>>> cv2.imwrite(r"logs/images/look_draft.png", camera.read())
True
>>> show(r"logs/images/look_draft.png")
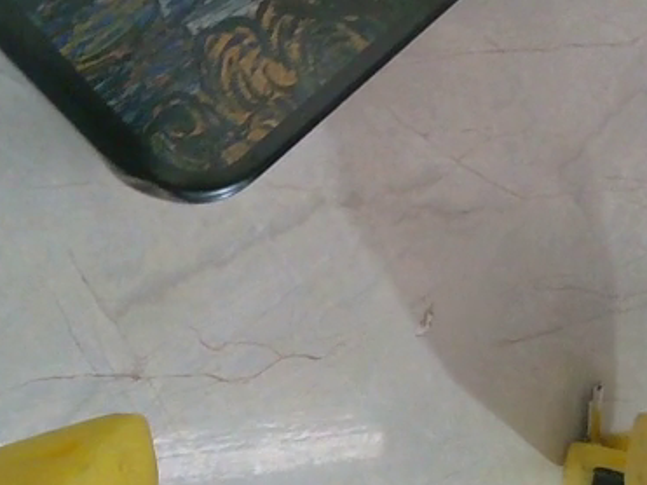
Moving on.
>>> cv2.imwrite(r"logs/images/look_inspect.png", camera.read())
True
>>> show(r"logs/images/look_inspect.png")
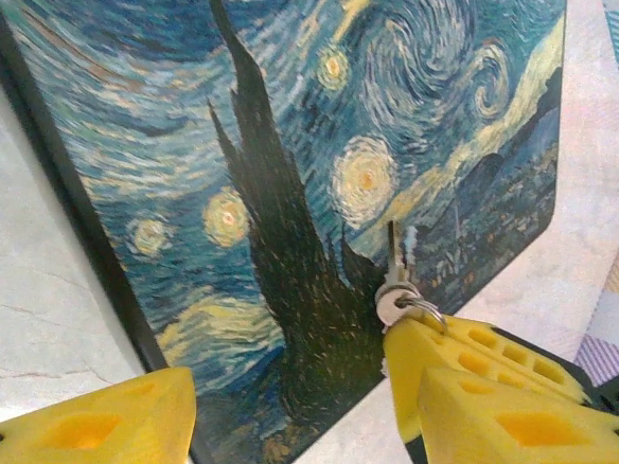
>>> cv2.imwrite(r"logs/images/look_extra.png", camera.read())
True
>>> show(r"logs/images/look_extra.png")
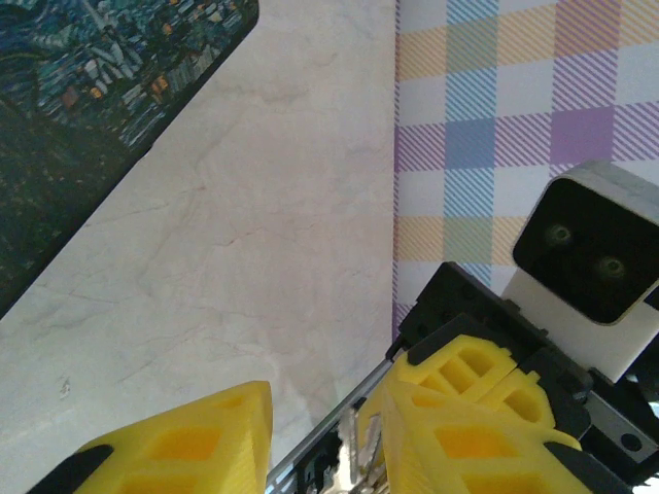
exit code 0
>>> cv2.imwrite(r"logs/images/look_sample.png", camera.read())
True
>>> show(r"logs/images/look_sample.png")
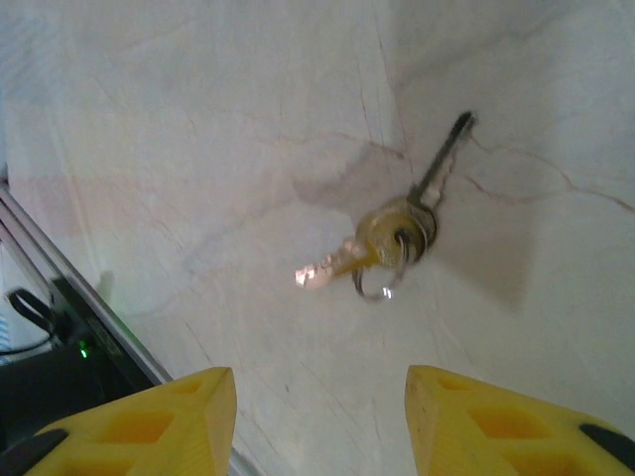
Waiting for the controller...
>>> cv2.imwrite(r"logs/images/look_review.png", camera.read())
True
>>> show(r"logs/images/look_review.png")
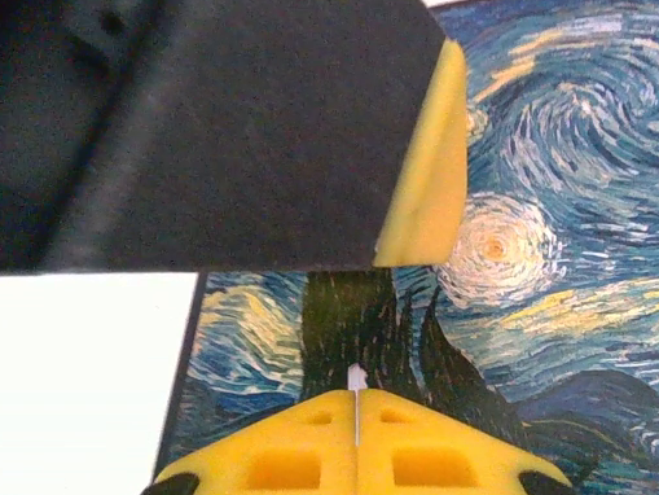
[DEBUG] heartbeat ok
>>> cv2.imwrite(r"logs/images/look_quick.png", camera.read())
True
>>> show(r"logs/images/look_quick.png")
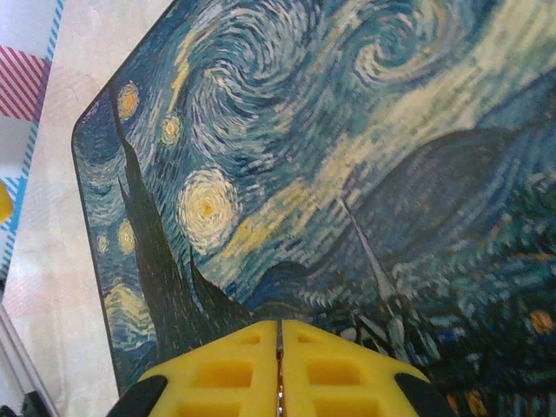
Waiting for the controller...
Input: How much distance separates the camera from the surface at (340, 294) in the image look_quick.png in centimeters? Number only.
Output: 9.6
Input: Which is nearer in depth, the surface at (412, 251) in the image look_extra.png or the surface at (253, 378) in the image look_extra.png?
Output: surface at (253, 378) in the image look_extra.png
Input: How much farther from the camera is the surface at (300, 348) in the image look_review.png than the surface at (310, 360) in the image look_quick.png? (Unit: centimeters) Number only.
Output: 6.8
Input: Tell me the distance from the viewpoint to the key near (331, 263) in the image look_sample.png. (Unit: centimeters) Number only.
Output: 12.7
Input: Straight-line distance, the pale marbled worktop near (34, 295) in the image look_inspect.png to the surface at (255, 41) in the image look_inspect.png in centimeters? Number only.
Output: 13.2
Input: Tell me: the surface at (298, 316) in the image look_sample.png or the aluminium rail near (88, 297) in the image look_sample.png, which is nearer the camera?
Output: surface at (298, 316) in the image look_sample.png
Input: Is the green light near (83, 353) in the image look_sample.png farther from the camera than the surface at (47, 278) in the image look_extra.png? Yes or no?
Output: Yes.
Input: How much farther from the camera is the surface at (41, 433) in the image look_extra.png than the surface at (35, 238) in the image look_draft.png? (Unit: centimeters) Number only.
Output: 3.3
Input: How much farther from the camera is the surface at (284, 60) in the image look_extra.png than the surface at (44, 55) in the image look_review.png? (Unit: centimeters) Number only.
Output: 34.6
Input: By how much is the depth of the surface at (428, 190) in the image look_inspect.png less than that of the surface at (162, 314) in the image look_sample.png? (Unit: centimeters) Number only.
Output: 4.3
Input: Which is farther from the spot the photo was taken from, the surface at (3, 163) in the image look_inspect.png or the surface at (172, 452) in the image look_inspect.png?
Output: surface at (3, 163) in the image look_inspect.png
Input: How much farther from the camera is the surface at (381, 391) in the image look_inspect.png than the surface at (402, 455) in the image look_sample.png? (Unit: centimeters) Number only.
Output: 21.9
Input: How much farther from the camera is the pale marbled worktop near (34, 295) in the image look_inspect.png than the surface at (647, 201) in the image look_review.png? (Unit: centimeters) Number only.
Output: 4.3
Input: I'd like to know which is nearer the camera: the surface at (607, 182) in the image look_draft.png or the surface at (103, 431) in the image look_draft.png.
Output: surface at (103, 431) in the image look_draft.png
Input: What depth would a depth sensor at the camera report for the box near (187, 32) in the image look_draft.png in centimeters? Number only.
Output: 10.0
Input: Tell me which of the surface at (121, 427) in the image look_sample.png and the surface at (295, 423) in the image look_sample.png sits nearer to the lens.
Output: surface at (121, 427) in the image look_sample.png
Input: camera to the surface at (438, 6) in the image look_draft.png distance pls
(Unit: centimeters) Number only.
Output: 11.4
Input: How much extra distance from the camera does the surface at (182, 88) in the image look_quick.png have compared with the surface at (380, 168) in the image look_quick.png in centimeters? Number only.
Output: 4.8
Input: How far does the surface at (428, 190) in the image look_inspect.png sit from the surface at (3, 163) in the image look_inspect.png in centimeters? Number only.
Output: 16.0
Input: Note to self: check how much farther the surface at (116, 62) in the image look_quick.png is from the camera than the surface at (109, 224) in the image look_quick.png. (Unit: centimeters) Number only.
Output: 15.8
